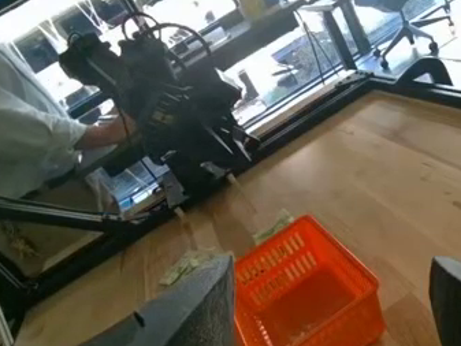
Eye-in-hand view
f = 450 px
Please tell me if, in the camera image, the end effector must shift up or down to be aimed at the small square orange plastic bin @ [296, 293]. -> down
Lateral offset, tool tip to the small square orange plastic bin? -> left: 0.9 cm
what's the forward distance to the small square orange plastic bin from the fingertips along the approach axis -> 29.2 cm
